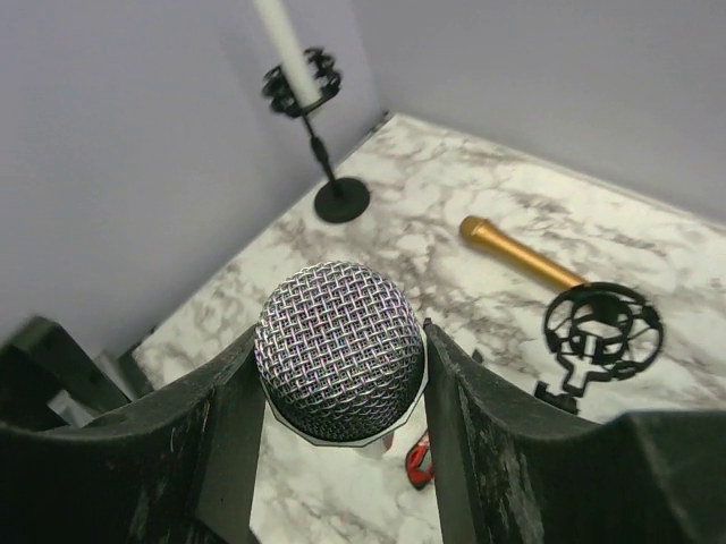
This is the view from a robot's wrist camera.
[request] Work out which of point (68, 48) and the grey microphone seen at (338, 351) is closer to the camera.
[reply] The grey microphone seen at (338, 351)
[request] More than 1 metre between the camera and point (258, 24)? Answer yes or no.
[reply] No
[request] In this picture, how far from the camera is point (593, 313)? Use m.
[reply] Approximately 0.395 metres
[request] Say which is more distant from the camera: point (154, 22) or point (411, 77).
[reply] Point (411, 77)
[request] How far off is point (160, 264) from whoever took this picture? Use m.
[reply] Approximately 0.776 metres
[request] I want to know how far point (435, 65) is from the camera. Use m.
[reply] Approximately 0.786 metres
[request] From the grey microphone seen at (338, 351), how far is point (68, 48)? Use m.
[reply] Approximately 0.648 metres
